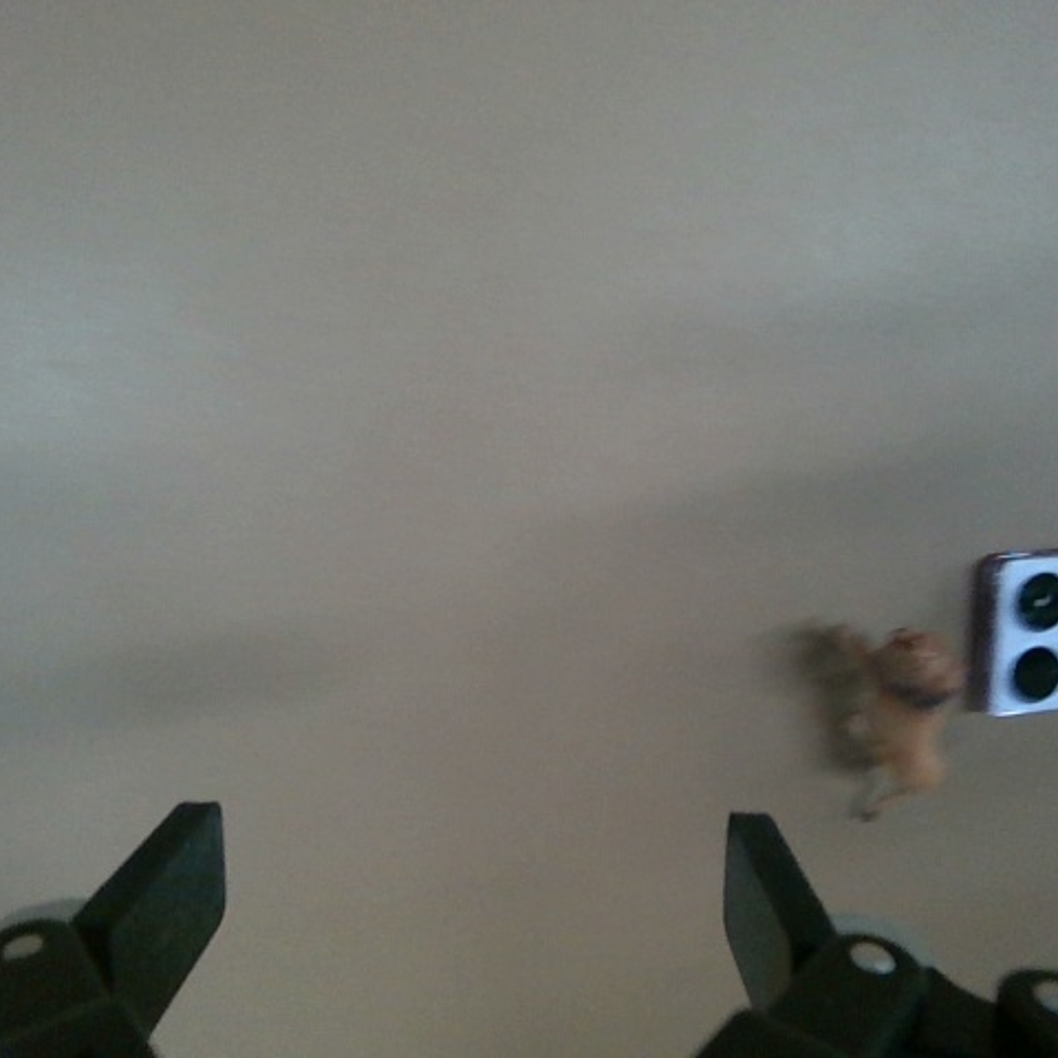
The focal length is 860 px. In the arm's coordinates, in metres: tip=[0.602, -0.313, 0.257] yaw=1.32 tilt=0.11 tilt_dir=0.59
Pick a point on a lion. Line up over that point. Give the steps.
Lion: at (895, 710)
Where the gripper would land: (464, 581)
Error right in the picture ≈ 0.200 m
Error up in the picture ≈ -0.061 m
Picture right, in the arm's axes = (cos(yaw), sin(yaw)) = (cos(1.32), sin(1.32)) = (0.248, 0.969)
Picture up, in the arm's axes = (-sin(yaw), cos(yaw)) = (-0.969, 0.248)
Move = error right × picture right + error up × picture up = 0.200 × (0.248, 0.969) + (-0.061) × (-0.969, 0.248) = (0.109, 0.179) m
Goal = tip + move = (0.602, -0.313) + (0.109, 0.179) = (0.711, -0.134) m
Length of the move = √(0.109² + 0.179²) = 0.210 m
Already lined up (within 0.02 m)? 0.210 ≥ 0.02, so no
